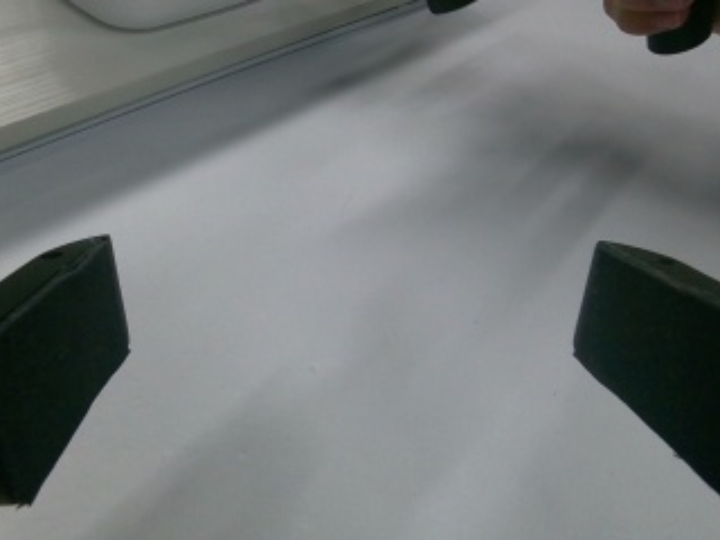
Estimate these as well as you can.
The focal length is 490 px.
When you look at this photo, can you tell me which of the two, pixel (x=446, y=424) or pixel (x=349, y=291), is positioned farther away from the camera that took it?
pixel (x=349, y=291)
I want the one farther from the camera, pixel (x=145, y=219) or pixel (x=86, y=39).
pixel (x=86, y=39)
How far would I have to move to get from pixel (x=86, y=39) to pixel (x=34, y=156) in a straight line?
6.8 cm
